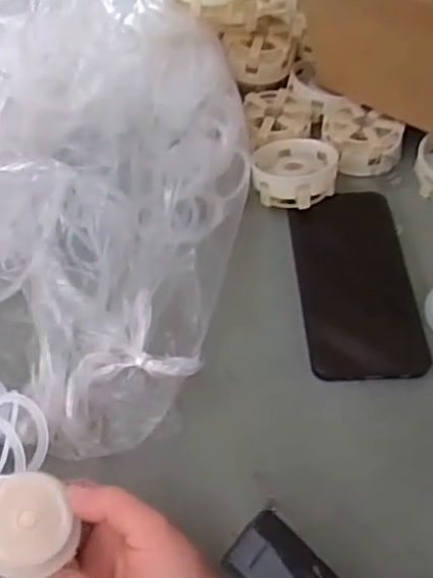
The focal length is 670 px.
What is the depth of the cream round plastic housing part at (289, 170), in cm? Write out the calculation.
Edges: (251, 172), (337, 172)
True size ~ 6.9 cm
Size in pixels = 337 - 251 = 86 px
Distance = focal length * true size / size in pixels = 670 * 6.9 / 86 = 53.8 cm
